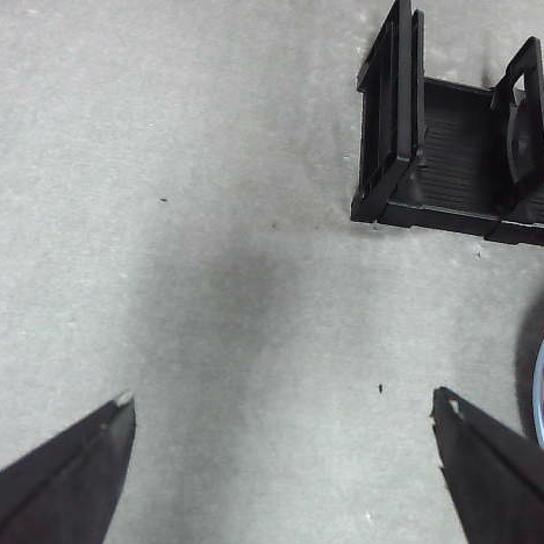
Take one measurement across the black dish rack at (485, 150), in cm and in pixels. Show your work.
Actual span ≈ 13.0 cm
Opposite edges: (491, 239), (521, 46)
Span in pixels = √((521 − 491)² + (239 − 46)²) = 195 px
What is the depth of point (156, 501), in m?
0.284
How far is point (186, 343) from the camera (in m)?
0.314
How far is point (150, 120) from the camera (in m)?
0.357
